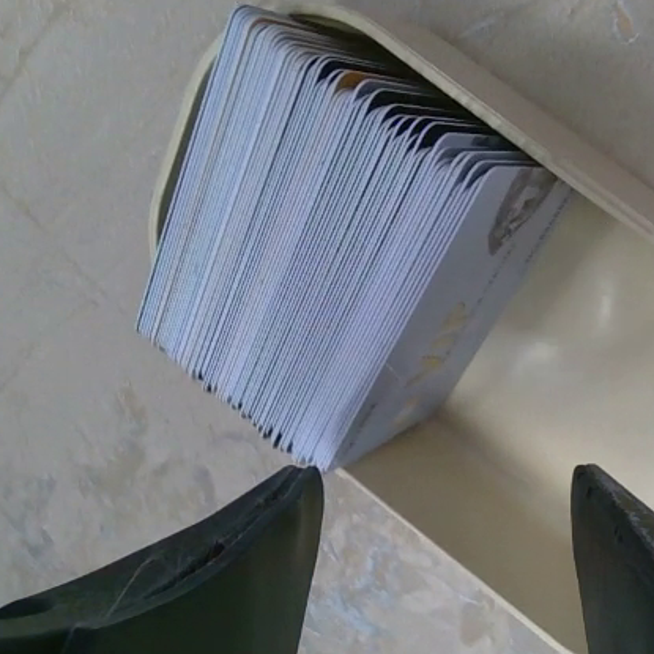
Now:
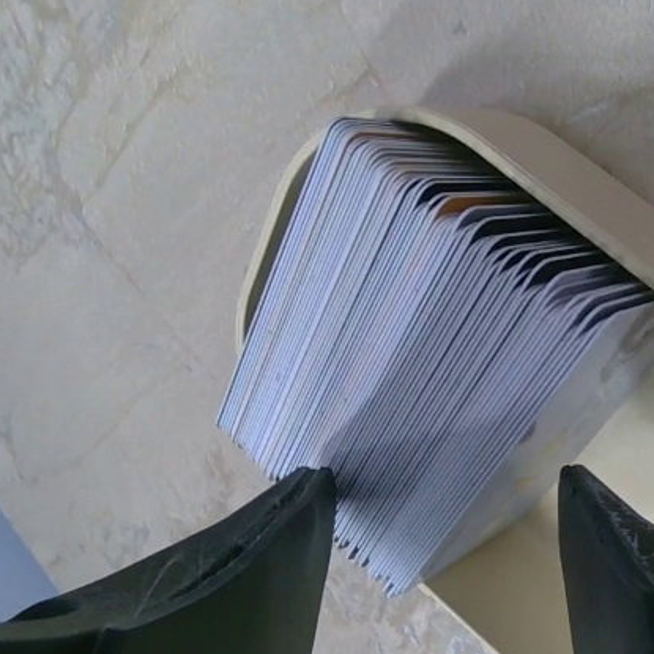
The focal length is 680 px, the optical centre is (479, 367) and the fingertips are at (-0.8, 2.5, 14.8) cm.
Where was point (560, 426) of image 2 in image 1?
[457, 297]
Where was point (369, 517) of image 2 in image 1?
[290, 399]
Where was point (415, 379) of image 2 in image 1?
[324, 251]
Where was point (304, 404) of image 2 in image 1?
[223, 291]
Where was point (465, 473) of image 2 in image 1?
[372, 343]
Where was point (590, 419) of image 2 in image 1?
[487, 299]
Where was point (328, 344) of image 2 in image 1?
[242, 226]
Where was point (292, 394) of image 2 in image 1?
[211, 282]
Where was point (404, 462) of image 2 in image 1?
[318, 337]
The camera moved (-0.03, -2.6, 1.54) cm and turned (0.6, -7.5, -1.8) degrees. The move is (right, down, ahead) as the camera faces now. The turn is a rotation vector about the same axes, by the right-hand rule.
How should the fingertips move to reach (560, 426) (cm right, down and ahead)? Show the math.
Match in image 1: (457, 297)
Lens distortion: small
Corrected for the turn = (457, 297) rotated by (-0.6, 7.5, 1.8) degrees = (548, 305)
Parallax in y = 305 - 426 = -121 px
Pixels from centre = 305 - 367 = -62 px
Depth = (focal length · move down - pixels from centre · move ahead) / parallax = (680 · (-2.6) - (-62) · 1.54) / (-121) = (-1768 - (-95.48)) / (-121) = -1672.52 / (-121) = 13.8 cm
Right of the camera = (x - centre x) · depth / focal length = (560 - 479) · 13.8 / 680 = 1.6 cm
Down from the camera = (y - centre y) · depth / focal length = (426 - 367) · 13.8 / 680 = 1.2 cm
From the fingertips = (right, down, depth) - fingertips = (1.6, 1.2, 13.8) - (-0.8, 2.5, 14.8) = (2.4, -1.3, -1.0) cm
If I closed now, would that point be between the fingertips? maybe
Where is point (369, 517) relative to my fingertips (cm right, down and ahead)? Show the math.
Match in image 1: (290, 399)
Lens distortion: small
Corrected for the turn = (290, 399) rotated by (-0.6, 7.5, 1.8) degrees = (382, 401)
Parallax in y = 401 - 517 = -116 px
Pixels from centre = 401 - 367 = 34 px
Depth = (focal length · move down - pixels from centre · move ahead) / parallax = (680 · (-2.6) - 34 · 1.54) / (-116) = (-1768 - 52.36) / (-116) = -1820.36 / (-116) = 15.7 cm
Right of the camera = (x - centre x) · depth / focal length = (369 - 479) · 15.7 / 680 = -2.5 cm
Down from the camera = (y - centre y) · depth / focal length = (517 - 367) · 15.7 / 680 = 3.5 cm
From the fingertips = (right, down, depth) - fingertips = (-2.5, 3.5, 15.7) - (-0.8, 2.5, 14.8) = (-1.7, 1.0, 0.9) cm
If I closed now, would that point be between the fingertips? maybe
